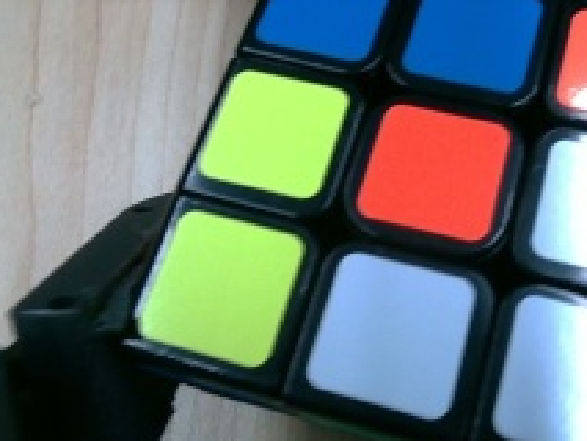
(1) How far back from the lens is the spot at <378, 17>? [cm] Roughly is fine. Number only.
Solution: 7
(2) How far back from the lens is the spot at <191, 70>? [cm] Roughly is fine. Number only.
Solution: 15
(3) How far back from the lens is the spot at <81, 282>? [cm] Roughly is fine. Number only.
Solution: 7
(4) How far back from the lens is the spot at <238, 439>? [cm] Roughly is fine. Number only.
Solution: 11
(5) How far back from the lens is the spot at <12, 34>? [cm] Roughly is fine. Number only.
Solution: 16
